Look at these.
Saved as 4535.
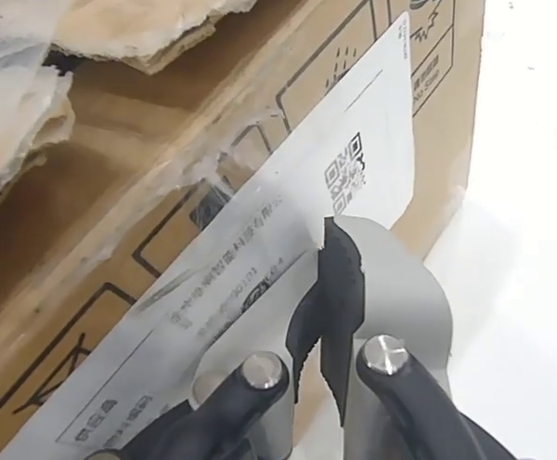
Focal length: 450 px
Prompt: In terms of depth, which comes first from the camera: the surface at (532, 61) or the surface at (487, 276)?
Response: the surface at (487, 276)

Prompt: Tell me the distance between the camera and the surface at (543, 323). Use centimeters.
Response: 18.9 cm

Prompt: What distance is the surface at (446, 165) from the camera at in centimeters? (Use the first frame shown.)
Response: 19.2 cm

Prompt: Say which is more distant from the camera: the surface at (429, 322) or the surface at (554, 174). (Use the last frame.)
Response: the surface at (554, 174)

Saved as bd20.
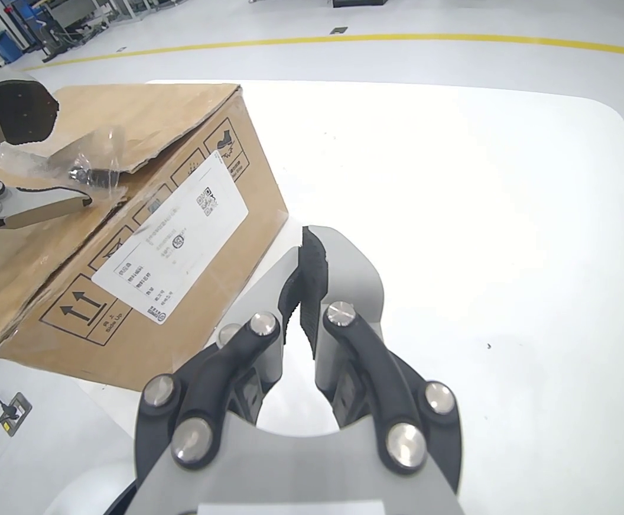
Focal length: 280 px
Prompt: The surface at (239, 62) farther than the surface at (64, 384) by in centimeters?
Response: 113.8 cm

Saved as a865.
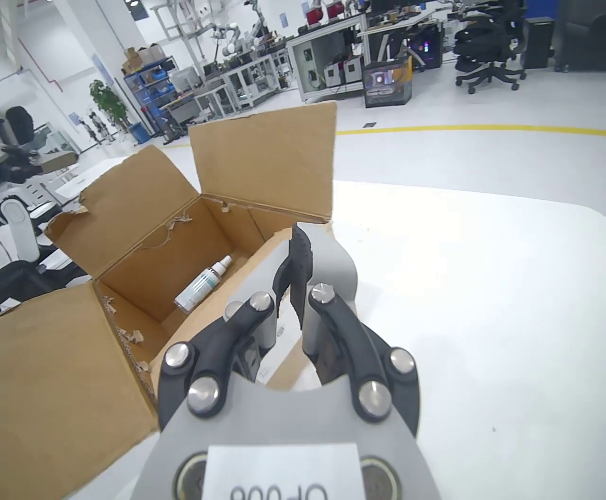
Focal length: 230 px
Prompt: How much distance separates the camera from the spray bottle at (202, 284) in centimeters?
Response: 44.5 cm

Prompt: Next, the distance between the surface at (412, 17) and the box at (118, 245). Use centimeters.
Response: 369.1 cm

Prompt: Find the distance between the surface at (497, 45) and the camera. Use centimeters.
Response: 192.5 cm

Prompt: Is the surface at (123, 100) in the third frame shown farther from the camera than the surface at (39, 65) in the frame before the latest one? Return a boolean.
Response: true

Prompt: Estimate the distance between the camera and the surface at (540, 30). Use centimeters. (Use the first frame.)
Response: 27.9 cm

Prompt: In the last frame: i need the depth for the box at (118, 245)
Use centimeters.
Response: 36.9 cm

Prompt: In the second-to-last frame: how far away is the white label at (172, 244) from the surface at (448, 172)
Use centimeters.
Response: 31.9 cm

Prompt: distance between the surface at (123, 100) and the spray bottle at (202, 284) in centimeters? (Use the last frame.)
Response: 711.3 cm

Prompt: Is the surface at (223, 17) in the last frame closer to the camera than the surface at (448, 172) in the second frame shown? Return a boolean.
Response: false

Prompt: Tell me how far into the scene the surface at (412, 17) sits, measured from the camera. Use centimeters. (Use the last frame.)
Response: 240.2 cm

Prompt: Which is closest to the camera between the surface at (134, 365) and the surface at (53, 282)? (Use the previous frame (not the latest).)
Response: the surface at (53, 282)

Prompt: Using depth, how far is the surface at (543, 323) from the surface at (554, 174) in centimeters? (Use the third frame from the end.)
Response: 8.7 cm

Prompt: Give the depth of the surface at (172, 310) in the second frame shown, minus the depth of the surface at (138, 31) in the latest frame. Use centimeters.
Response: -448.4 cm

